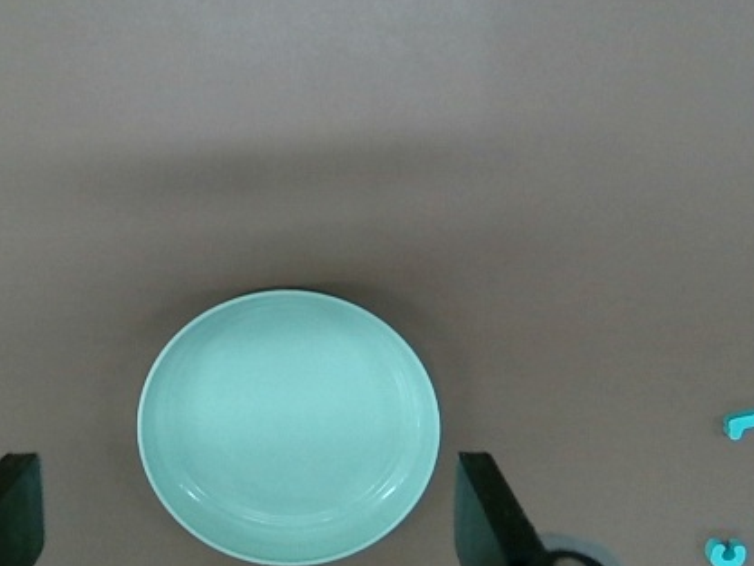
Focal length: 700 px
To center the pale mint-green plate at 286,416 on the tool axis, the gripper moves 0.2 inches right and 4.4 inches down.
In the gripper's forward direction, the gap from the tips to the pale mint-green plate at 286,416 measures 12.0 inches.
